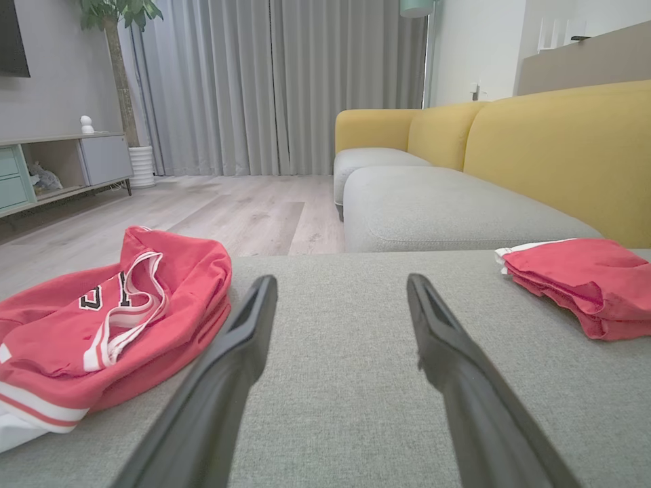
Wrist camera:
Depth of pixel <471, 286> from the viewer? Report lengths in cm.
37.5

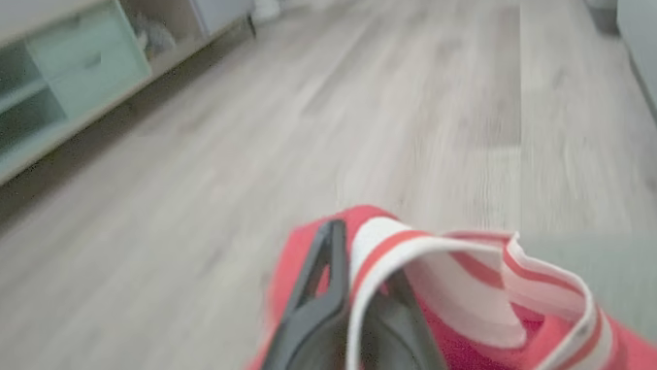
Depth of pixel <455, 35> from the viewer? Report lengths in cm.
192.2

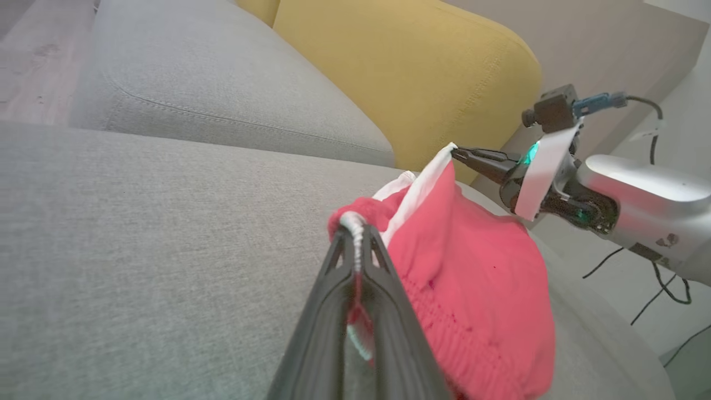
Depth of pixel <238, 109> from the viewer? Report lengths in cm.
39.3

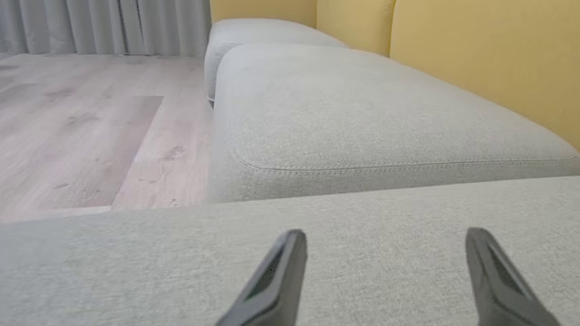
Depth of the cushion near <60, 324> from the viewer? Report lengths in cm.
18.6

